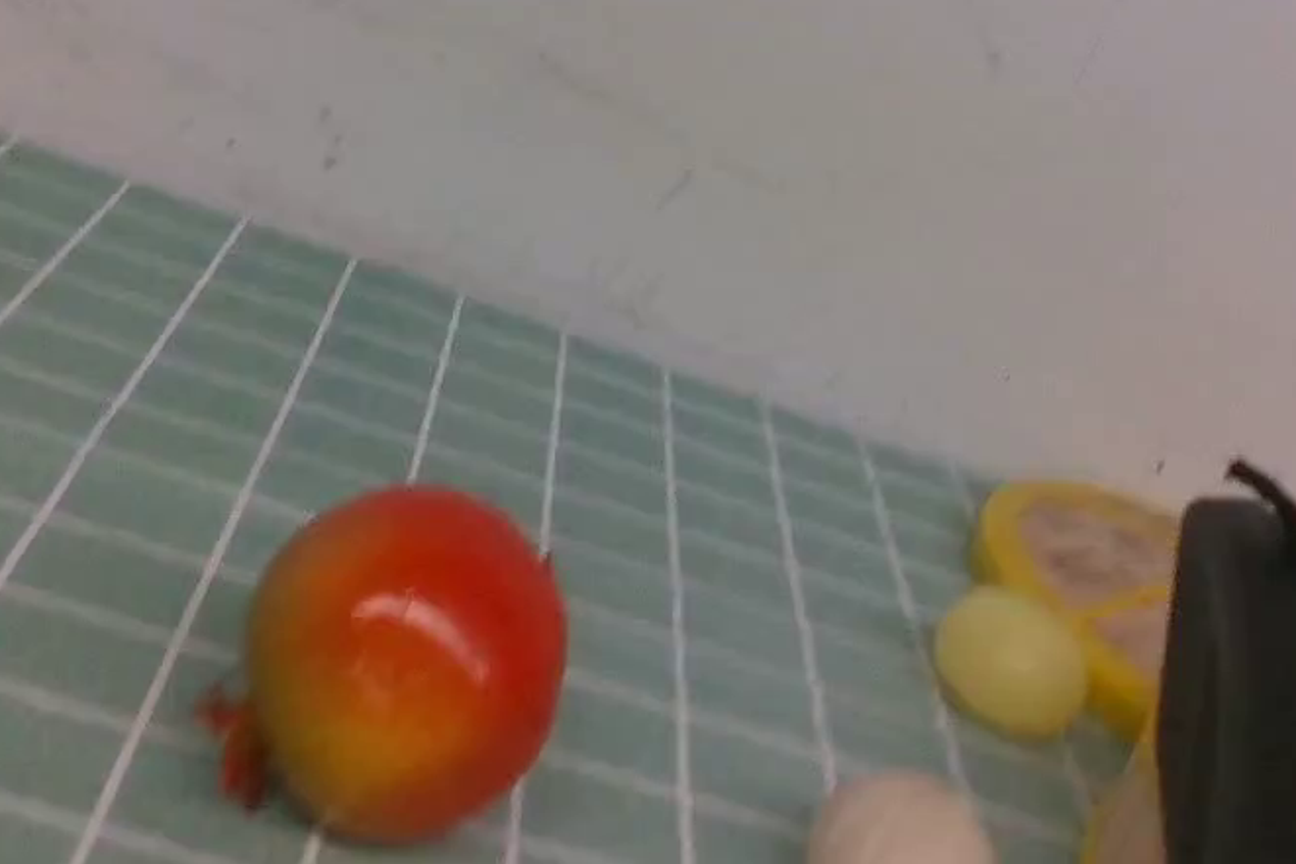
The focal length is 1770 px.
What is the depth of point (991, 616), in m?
0.57
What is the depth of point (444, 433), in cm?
59.4
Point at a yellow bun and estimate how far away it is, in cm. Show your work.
Pixel: (1006, 663)
Endpoints: (935, 627), (1086, 703)
Size in pixels = sqrt((1086 - 935)^2 + (703 - 627)^2) = 169 px
Actual size: about 5.3 cm
Distance = focal length * actual size / size in pixels = 1770 * 5.3 / 169 = 55.5 cm
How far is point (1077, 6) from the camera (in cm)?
66.5
